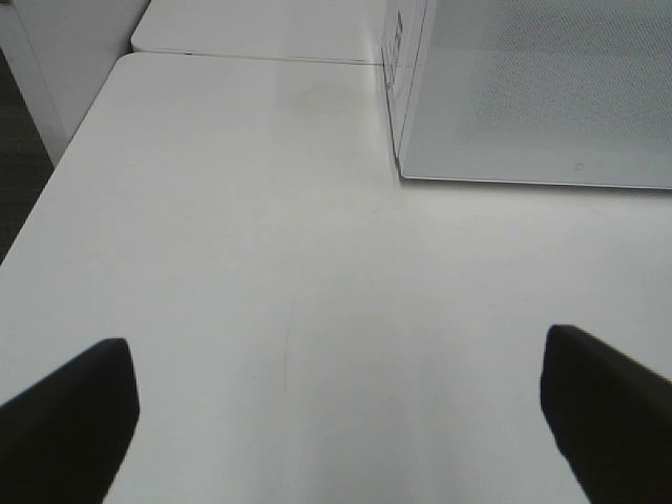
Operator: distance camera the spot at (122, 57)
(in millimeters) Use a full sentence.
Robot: The spot at (122, 57) lies at roughly 652 millimeters from the camera.
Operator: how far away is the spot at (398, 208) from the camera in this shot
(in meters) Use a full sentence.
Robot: Looking through the camera, the spot at (398, 208) is about 0.498 meters away.
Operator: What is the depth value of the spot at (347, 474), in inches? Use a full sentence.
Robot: In this image, the depth of the spot at (347, 474) is roughly 13.0 inches.
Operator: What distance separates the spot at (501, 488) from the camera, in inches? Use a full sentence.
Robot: The spot at (501, 488) has a depth from the camera of 13.0 inches.
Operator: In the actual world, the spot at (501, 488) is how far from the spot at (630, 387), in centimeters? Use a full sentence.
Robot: Between the spot at (501, 488) and the spot at (630, 387), the distance is 28.2 centimeters.
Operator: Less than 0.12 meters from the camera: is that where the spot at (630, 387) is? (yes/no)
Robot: yes
